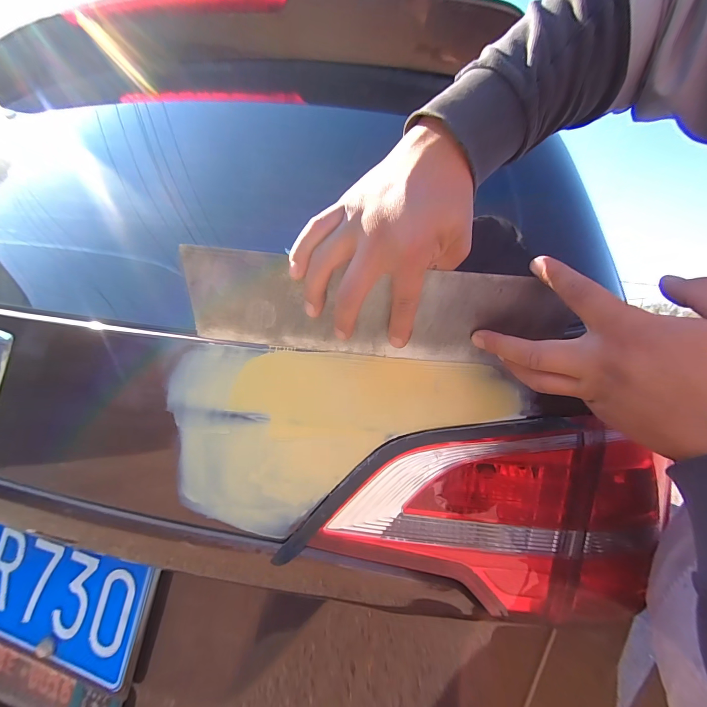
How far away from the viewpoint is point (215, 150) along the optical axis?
573 mm

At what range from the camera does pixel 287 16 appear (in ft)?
1.531

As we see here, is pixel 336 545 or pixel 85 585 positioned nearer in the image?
pixel 336 545

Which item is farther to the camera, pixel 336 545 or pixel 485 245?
pixel 485 245

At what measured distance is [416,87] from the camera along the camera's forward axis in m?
0.506

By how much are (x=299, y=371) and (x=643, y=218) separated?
1066 mm

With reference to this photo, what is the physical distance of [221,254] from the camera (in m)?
0.262

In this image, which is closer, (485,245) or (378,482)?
(378,482)

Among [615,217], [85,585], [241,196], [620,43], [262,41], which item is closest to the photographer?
[620,43]

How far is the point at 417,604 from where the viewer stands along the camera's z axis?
1.008ft

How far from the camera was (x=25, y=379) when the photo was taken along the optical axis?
785mm

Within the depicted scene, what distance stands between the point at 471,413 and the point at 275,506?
20.6 cm

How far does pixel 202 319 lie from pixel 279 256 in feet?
0.334

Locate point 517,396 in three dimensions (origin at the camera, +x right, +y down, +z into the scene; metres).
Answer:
(0.156, 0.041, 0.301)

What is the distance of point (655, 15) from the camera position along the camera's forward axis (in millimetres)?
225

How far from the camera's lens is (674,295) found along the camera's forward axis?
8.42 inches

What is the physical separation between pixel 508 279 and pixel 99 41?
767 mm

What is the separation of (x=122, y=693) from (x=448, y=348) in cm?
50.8

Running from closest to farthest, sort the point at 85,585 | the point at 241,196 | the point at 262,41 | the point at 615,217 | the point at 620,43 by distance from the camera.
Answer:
the point at 620,43 → the point at 85,585 → the point at 262,41 → the point at 241,196 → the point at 615,217

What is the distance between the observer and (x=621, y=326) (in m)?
0.200

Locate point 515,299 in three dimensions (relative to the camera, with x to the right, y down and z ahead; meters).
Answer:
(0.137, -0.046, 0.269)

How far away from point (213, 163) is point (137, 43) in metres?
0.200

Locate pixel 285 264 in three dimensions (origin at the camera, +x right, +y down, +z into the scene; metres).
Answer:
(-0.056, -0.073, 0.262)
